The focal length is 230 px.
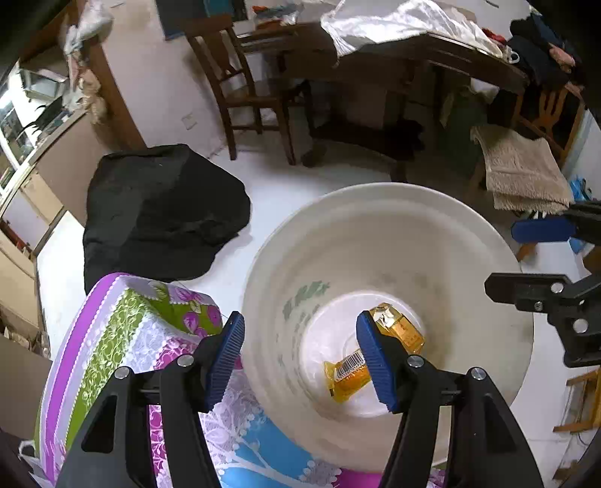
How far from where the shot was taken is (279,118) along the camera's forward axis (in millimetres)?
937

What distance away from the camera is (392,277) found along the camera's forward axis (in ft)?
1.039

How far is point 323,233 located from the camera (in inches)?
8.97

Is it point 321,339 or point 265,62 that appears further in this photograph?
point 265,62

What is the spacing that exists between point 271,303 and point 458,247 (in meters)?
0.202

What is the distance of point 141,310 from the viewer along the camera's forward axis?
0.226 metres

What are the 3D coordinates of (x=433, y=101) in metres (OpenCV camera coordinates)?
(0.854, -0.985, 1.033)

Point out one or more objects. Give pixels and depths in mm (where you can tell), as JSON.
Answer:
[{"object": "barcode", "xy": [348, 372], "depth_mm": 277}, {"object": "flowered purple-green cloth", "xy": [124, 338], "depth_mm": 206}, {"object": "white plastic bucket", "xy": [470, 300], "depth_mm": 207}, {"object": "wooden chair", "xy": [244, 86], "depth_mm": 1072}, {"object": "beige-towelled stool", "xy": [522, 169]}, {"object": "black bag", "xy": [162, 210], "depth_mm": 765}]

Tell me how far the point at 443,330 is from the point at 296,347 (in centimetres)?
21.1

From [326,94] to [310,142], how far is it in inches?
12.68

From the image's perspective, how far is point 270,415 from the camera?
0.367 ft

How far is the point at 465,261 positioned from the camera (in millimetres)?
202

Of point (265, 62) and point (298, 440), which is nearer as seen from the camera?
point (298, 440)

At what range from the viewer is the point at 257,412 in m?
0.163

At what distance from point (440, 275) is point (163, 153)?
120.6cm

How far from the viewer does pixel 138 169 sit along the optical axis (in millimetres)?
837

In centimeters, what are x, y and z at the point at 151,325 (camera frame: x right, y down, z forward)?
(-16.9, 8.0, 21.4)
